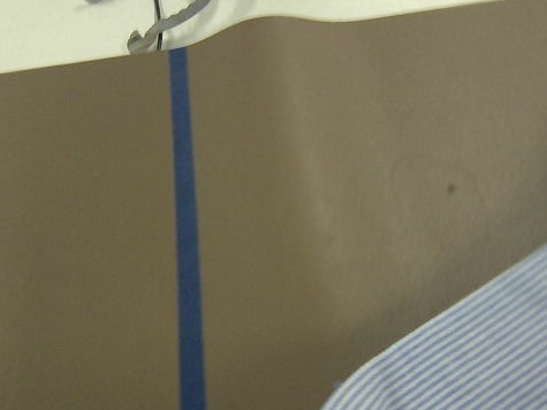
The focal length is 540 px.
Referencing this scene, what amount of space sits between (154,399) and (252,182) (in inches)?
4.21

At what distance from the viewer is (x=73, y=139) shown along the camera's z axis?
0.280 meters

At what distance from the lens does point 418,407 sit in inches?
7.27

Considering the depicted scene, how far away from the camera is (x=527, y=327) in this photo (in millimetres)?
203

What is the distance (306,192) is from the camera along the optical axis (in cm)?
25.3

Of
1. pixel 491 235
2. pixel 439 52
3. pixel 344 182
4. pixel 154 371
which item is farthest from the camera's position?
pixel 439 52

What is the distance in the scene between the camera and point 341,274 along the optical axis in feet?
0.754

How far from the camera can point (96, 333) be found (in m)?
0.222

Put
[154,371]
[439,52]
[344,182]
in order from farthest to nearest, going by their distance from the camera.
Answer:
[439,52], [344,182], [154,371]

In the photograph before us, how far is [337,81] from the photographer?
29.0cm

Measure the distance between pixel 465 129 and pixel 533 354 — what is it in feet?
0.380

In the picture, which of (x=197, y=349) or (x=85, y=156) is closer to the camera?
(x=197, y=349)

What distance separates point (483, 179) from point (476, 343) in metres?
0.085

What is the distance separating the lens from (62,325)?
22.5 centimetres

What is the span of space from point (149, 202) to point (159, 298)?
0.167ft

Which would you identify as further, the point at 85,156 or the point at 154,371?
the point at 85,156

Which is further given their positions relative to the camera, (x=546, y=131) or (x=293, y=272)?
(x=546, y=131)

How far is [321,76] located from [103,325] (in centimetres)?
16.9

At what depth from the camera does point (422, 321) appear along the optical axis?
0.711 ft

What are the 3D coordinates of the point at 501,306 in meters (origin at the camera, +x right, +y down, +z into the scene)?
(0.088, 0.039, 0.207)

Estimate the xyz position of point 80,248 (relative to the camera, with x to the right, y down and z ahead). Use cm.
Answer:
(-8.9, 2.0, 24.5)

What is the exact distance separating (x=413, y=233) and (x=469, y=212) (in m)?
0.027

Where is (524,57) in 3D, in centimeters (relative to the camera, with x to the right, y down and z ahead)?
(13.5, -7.9, 29.1)
